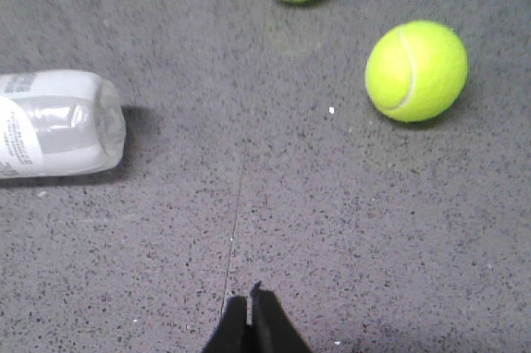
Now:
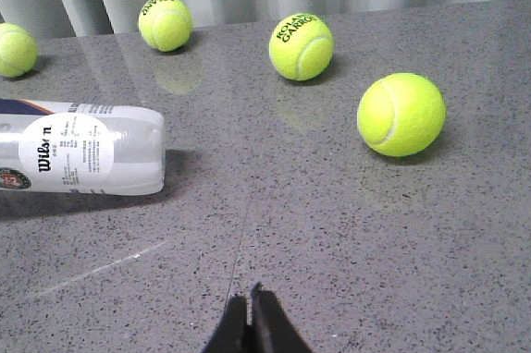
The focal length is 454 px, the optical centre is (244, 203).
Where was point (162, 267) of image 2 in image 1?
[151, 257]
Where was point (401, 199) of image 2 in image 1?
[409, 175]
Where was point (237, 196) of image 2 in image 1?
[228, 166]
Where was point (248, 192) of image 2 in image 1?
[240, 161]
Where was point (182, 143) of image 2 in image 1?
[159, 89]
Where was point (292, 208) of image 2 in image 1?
[290, 184]
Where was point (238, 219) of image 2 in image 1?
[230, 197]
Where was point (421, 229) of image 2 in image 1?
[429, 216]
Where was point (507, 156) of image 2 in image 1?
[526, 122]
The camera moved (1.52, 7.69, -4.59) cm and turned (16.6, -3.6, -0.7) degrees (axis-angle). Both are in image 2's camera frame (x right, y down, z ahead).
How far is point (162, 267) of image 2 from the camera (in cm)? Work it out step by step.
In image 1: (151, 257)
Lens distortion: small
Without the rotation = (151, 257) rotated by (-16.6, 3.6, 0.7) degrees = (173, 397)
Parallax in y = 397 − 267 = 130 px
Pixels from centre = 397 − 203 = 194 px
Depth = (focal length × move down − pixels from centre × move ahead) / parallax = (454 × 7.69 − 194 × (-4.59)) / 130 = (3491.26 − (-890.46)) / 130 = 4381.72 / 130 = 33.7 cm
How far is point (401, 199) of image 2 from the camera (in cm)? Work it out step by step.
In image 1: (409, 175)
Lens distortion: small
Without the rotation = (409, 175) rotated by (-16.6, 3.6, 0.7) degrees = (447, 312)
Parallax in y = 312 − 199 = 113 px
Pixels from centre = 312 − 203 = 109 px
Depth = (focal length × move down − pixels from centre × move ahead) / parallax = (454 × 7.69 − 109 × (-4.59)) / 113 = (3491.26 − (-500.31)) / 113 = 3991.57 / 113 = 35.3 cm
